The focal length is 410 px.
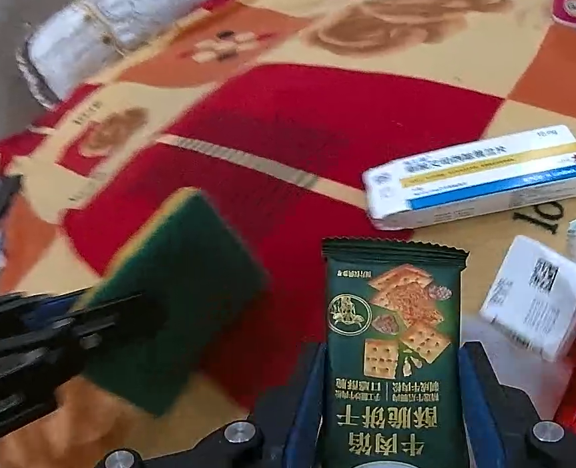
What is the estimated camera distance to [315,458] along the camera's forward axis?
4.06 inches

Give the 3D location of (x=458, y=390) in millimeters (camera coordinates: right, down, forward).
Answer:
(47, 45, 104)

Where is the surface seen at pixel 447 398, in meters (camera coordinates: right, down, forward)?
(0.043, 0.047, 0.103)

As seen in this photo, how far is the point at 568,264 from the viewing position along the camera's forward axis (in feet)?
0.32

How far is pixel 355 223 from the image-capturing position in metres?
0.23

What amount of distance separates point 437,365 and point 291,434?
0.05m

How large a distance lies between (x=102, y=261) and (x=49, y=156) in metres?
0.40

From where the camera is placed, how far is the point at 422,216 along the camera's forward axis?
20.0 cm

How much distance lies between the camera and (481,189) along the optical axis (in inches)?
7.46

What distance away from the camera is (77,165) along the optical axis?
509mm

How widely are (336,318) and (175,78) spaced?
0.54 metres

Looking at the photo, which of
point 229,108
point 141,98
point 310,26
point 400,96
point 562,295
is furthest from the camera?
point 141,98

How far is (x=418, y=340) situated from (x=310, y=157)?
7.28 inches

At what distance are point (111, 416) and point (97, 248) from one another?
0.14 meters

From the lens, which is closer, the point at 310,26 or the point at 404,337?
the point at 404,337

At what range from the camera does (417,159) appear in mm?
218

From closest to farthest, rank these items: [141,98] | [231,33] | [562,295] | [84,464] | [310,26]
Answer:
[562,295] → [84,464] → [310,26] → [141,98] → [231,33]

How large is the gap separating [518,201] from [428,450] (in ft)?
0.48

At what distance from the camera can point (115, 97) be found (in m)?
0.61

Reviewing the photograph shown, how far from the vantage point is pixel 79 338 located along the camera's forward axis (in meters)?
0.14

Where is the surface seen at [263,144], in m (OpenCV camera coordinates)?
(-0.020, -0.066, 0.305)

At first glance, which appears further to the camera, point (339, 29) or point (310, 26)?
point (310, 26)
